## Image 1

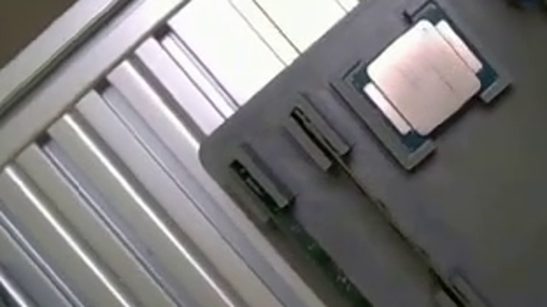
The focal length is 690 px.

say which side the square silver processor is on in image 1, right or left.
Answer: right
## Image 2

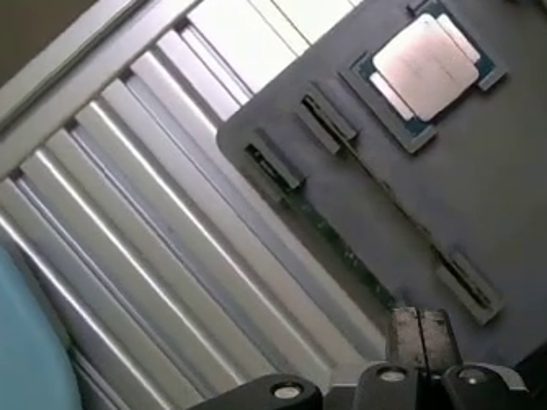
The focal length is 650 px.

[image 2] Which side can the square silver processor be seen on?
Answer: right
